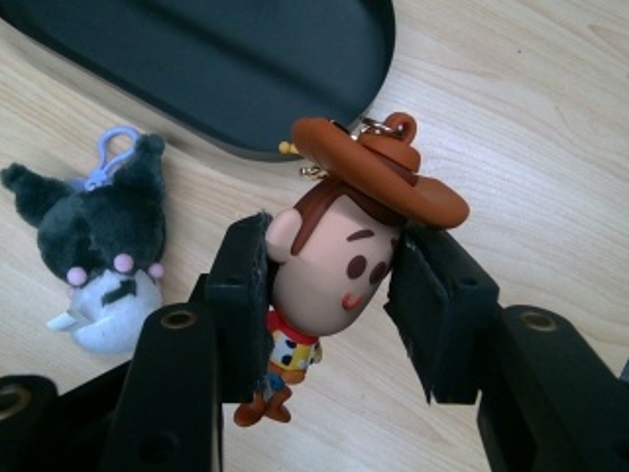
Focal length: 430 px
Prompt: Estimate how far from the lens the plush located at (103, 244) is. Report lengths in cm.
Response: 23.5

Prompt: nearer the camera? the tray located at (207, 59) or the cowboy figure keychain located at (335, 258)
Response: cowboy figure keychain

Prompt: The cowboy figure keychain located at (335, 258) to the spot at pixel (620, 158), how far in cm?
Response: 29.4

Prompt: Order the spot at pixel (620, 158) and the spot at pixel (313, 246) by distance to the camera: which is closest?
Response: spot at pixel (313, 246)

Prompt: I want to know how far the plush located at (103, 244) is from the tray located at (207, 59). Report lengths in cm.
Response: 14.3

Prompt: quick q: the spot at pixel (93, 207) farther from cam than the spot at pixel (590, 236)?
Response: No

